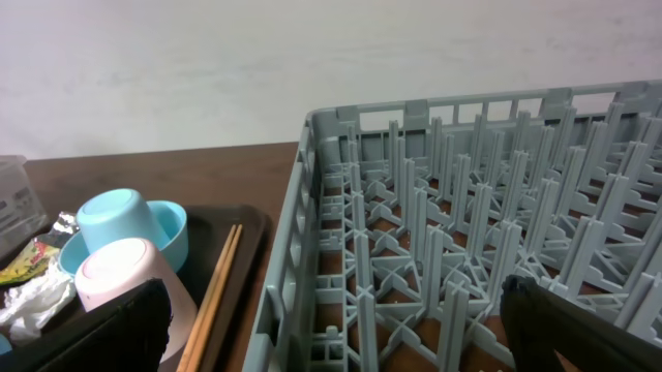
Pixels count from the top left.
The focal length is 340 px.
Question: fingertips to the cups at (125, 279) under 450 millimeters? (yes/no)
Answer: Yes

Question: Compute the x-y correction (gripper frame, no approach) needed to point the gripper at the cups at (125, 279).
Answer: Left by 141 millimeters, down by 85 millimeters

